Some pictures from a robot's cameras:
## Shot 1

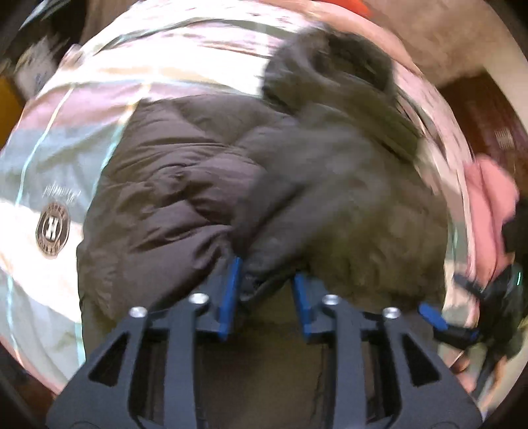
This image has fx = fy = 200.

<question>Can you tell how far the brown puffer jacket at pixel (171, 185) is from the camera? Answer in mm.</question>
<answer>138</answer>
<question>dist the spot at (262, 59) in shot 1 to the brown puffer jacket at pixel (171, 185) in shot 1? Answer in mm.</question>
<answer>405</answer>
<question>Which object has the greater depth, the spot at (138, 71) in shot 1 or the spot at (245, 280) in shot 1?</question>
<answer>spot at (138, 71) in shot 1</answer>
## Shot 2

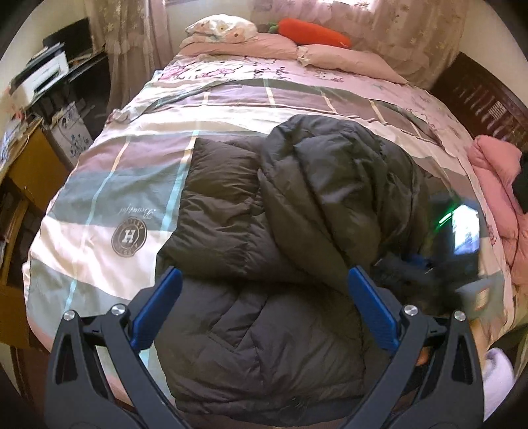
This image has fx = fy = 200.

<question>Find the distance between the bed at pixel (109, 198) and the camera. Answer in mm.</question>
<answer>346</answer>
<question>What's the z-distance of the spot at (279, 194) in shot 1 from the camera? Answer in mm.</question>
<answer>113</answer>
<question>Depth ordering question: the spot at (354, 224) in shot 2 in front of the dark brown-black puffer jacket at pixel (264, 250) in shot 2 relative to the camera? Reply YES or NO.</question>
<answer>YES</answer>
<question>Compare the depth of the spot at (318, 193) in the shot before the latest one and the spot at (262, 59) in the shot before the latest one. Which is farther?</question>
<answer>spot at (262, 59) in the shot before the latest one</answer>
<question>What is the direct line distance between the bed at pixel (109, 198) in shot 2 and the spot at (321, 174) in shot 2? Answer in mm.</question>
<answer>420</answer>
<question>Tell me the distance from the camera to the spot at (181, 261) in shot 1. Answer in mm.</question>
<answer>109</answer>
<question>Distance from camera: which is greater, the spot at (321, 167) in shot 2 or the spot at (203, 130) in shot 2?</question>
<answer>spot at (203, 130) in shot 2</answer>
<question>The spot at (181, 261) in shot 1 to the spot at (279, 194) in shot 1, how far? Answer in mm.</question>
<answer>68</answer>
